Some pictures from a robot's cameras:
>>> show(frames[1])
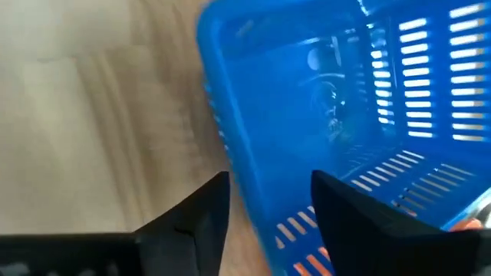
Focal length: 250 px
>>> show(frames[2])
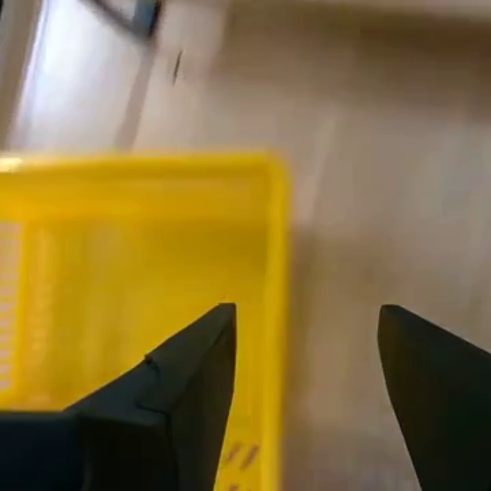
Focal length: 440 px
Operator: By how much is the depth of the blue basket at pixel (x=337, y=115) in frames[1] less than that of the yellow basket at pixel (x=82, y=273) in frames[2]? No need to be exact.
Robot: 40 mm.
